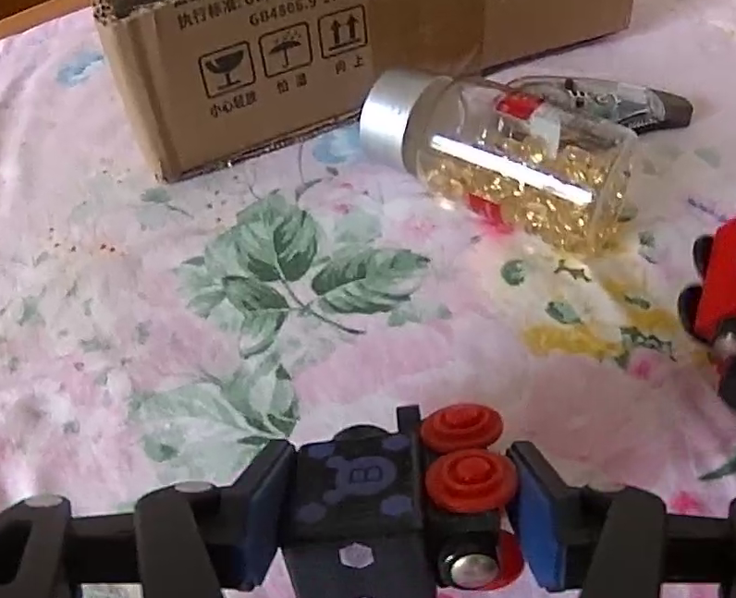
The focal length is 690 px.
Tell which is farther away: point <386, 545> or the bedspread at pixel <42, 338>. The bedspread at pixel <42, 338>.
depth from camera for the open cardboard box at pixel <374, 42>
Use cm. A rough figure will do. About 27 centimeters.
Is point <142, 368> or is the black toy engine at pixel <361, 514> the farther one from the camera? Point <142, 368>, by depth.
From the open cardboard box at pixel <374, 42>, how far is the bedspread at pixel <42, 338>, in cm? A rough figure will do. approx 17 centimeters
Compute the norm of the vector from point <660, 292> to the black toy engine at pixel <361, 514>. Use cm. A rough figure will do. Just about 14 centimeters.
